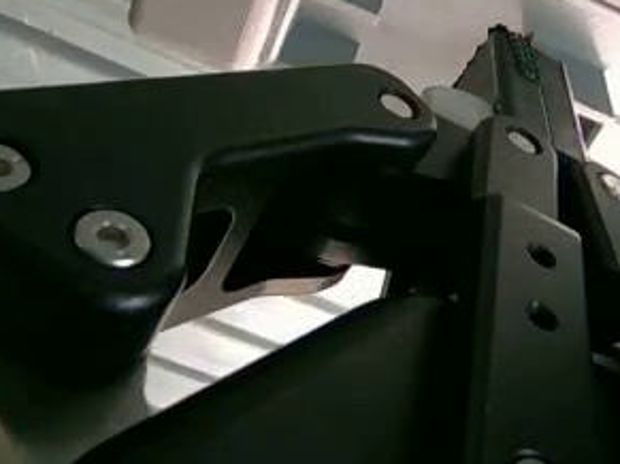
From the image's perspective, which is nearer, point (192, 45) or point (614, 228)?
point (614, 228)

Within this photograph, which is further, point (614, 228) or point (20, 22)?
point (20, 22)

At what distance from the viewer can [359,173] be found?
0.114m

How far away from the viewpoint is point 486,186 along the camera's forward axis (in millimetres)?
107

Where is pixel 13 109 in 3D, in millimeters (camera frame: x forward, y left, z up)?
(90, 29, 13)

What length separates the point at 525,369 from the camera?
7.8cm

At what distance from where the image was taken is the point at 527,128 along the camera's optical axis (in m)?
0.128

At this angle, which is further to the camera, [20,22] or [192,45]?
[20,22]

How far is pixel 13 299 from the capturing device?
0.078 m

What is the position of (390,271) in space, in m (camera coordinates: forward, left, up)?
(0.122, -0.012, -0.006)

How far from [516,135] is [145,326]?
70 mm

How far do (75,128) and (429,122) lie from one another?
52mm

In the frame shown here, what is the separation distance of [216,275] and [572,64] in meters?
0.244

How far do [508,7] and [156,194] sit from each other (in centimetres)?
25.7

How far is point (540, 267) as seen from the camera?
0.092 meters

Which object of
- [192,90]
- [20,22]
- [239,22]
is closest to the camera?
[192,90]

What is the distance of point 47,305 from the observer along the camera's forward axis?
0.076 m

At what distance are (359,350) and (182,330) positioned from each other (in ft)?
1.268

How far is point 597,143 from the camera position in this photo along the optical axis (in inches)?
13.72

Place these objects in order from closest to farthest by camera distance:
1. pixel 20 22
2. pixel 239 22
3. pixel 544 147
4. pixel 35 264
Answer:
pixel 35 264
pixel 544 147
pixel 239 22
pixel 20 22

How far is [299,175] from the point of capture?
4.21 inches

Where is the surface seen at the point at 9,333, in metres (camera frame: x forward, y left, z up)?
(0.080, 0.026, -0.009)
